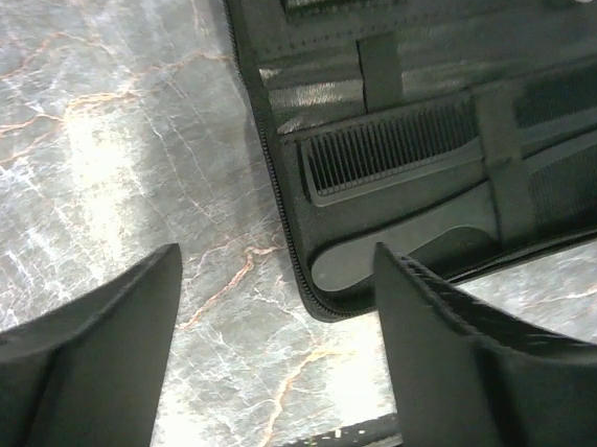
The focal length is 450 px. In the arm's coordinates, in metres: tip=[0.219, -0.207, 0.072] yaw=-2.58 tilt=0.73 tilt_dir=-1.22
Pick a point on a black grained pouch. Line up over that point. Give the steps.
Black grained pouch: pixel (477, 107)
Spot straight below the gripper: (253, 218)
Error right in the image ≈ 0.104 m
Error up in the image ≈ 0.052 m
Image right, in the arm's axes = (cos(yaw), sin(yaw)) = (cos(-2.58), sin(-2.58)) = (-0.846, -0.533)
Image up, in the arm's axes = (-sin(yaw), cos(yaw)) = (0.533, -0.846)
Move = error right × image right + error up × image up = 0.104 × (-0.846, -0.533) + 0.052 × (0.533, -0.846) = (-0.060, -0.099) m
New position = tip + move = (0.219, -0.207) + (-0.060, -0.099) = (0.159, -0.306) m
Length of the move = √((-0.060)² + (-0.099)²) = 0.116 m
Already lined up (within 0.02 m)? 0.116 ≥ 0.02, so no
